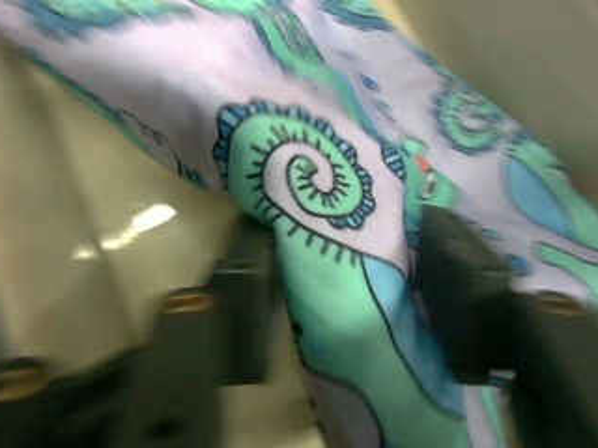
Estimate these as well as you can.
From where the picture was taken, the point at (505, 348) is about 7 centimeters away.
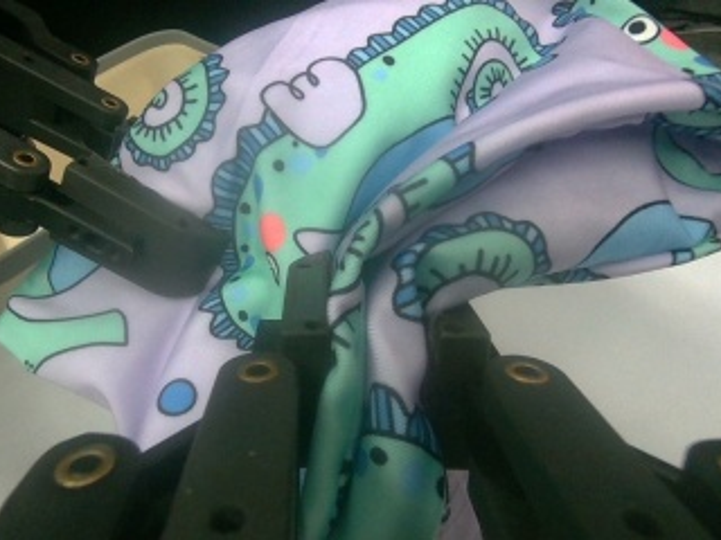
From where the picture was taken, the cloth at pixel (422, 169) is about 8 centimeters away.
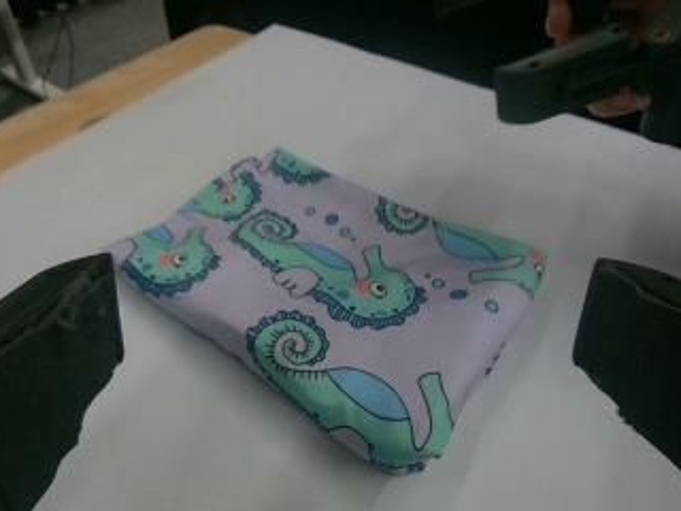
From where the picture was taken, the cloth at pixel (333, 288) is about 24 centimeters away.
